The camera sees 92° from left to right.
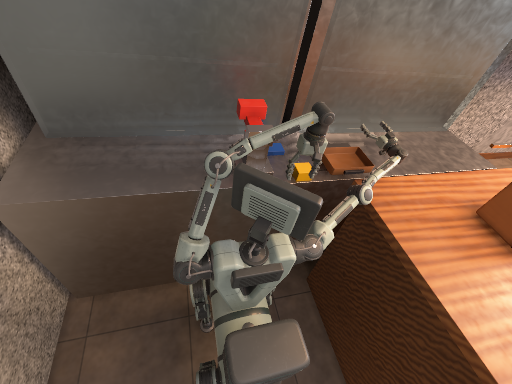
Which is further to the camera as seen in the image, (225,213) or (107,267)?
(107,267)

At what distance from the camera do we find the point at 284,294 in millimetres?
1859

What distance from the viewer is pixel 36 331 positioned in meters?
1.284

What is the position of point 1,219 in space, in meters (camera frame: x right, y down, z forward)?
(-1.045, 0.113, 1.024)

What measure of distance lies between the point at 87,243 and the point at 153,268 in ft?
1.466

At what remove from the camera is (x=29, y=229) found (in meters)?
1.100

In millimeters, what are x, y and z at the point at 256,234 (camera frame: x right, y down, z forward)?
(1, 126, 741)

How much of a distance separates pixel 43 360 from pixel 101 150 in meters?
1.158

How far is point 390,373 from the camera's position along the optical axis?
116.8 centimetres

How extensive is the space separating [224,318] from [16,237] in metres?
0.998

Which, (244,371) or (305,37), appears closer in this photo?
(244,371)

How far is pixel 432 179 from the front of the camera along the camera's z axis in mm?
1330

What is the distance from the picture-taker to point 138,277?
1628 millimetres

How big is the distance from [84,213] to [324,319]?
1597 millimetres

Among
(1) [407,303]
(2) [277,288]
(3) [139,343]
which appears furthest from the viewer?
(2) [277,288]

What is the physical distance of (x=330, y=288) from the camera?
1625 millimetres

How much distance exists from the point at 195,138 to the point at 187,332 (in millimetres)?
1223

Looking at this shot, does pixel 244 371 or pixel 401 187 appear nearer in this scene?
pixel 244 371

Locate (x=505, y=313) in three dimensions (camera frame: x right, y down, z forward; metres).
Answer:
(0.854, 0.416, 0.854)

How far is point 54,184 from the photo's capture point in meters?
1.075

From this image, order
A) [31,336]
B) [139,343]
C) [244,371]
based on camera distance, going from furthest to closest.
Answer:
[139,343] > [31,336] > [244,371]

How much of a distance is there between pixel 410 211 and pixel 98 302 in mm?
1922

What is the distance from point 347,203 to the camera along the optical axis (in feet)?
3.329
